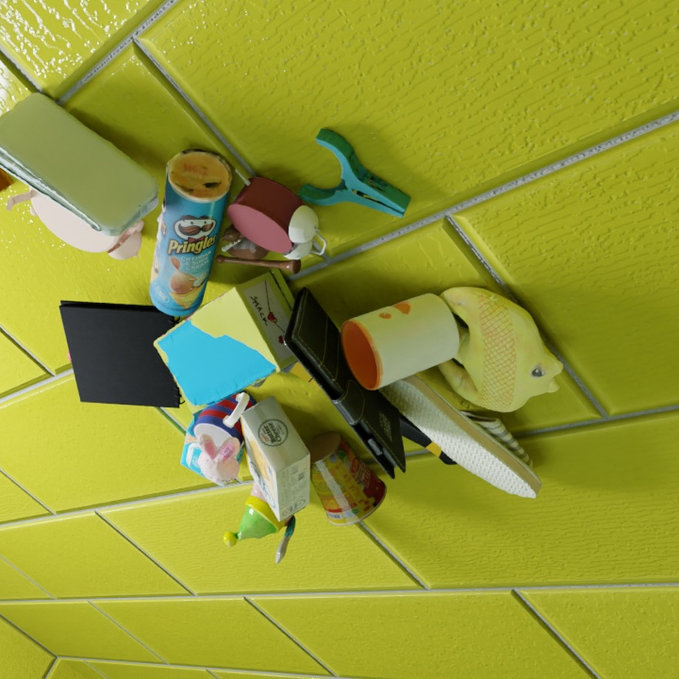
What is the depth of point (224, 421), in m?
1.243
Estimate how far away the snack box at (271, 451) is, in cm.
126.0
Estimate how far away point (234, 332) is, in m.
1.083
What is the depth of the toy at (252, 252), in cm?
101.8
